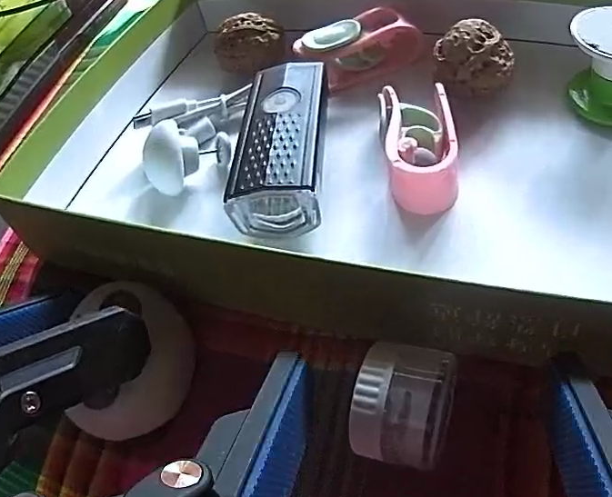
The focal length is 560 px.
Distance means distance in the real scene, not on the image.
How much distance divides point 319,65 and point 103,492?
154 millimetres

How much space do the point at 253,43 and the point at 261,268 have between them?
0.121 metres

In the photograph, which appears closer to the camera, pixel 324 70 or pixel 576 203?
pixel 576 203

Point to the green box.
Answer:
(500, 332)

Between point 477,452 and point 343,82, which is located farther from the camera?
point 343,82

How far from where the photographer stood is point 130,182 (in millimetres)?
207

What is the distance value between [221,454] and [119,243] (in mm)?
82

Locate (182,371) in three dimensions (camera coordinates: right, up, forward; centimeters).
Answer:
(-3.4, -3.2, 14.5)

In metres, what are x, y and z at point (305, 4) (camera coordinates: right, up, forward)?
(-0.004, 0.107, 0.232)

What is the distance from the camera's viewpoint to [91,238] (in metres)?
0.158

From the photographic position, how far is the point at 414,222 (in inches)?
6.48

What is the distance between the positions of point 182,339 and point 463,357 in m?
0.074

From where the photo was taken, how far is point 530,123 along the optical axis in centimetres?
17.8

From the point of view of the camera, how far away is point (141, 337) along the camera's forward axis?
13.8cm

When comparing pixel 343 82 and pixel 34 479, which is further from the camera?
pixel 343 82

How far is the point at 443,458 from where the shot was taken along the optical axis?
12.3 centimetres

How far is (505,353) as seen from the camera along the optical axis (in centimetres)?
12.4

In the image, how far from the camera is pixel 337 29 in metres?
0.200
